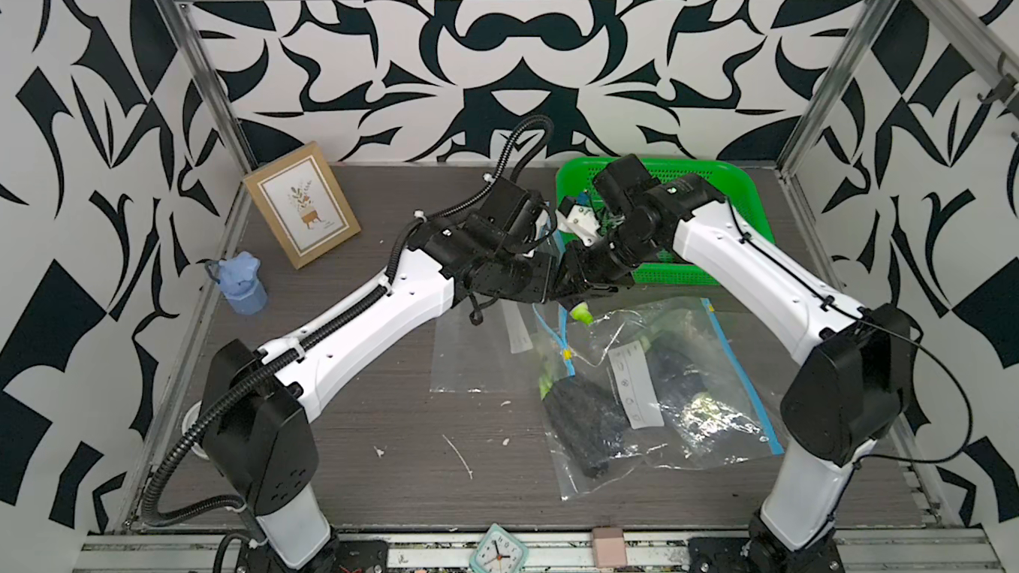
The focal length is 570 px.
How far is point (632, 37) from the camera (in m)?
1.044
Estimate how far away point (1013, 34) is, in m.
0.738
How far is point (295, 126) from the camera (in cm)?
118.8
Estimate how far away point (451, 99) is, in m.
1.137
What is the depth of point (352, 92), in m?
1.126
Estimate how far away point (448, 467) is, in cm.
84.6
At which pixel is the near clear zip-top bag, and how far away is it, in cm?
(653, 384), 84.6 cm
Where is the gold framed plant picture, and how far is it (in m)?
(299, 195), 1.035 m
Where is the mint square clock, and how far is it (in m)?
(498, 558), 0.745 m
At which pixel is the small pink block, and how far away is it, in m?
(609, 545), 0.762 m
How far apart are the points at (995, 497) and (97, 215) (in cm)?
131.0
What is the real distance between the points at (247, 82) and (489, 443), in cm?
80.6
